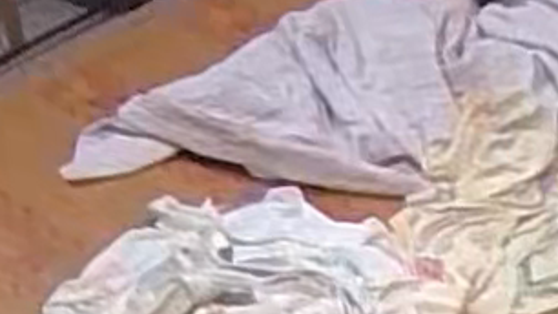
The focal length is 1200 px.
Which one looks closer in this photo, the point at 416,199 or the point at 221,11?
the point at 416,199

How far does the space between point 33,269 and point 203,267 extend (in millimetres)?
204

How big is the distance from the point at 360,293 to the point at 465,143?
0.281 metres

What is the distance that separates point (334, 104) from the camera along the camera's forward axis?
1.625 m

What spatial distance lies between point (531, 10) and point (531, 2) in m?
0.010

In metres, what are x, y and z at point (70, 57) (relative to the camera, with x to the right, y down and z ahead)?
(-0.384, -0.182, 2.224)

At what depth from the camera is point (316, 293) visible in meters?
1.335

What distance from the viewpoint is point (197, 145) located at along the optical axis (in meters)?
1.549

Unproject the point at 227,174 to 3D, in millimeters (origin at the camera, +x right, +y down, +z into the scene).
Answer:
(-66, 22, 1517)

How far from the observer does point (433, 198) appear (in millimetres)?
1486

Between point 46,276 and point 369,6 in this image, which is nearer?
point 46,276

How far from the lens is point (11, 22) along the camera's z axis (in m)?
2.354

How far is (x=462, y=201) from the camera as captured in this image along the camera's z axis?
4.843ft

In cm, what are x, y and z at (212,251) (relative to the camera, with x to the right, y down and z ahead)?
(-7.8, 11.1, 141.5)

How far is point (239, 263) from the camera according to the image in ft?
4.557

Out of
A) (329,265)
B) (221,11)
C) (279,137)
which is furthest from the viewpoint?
(221,11)

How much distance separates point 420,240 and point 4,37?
122.7 centimetres

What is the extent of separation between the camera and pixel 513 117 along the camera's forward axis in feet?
4.994

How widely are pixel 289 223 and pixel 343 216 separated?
0.241 ft

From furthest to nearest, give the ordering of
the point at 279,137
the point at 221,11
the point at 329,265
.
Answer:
the point at 221,11, the point at 279,137, the point at 329,265

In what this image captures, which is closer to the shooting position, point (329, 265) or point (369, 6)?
point (329, 265)

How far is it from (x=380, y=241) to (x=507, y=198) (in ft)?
0.647

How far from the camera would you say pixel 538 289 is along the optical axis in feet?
4.506
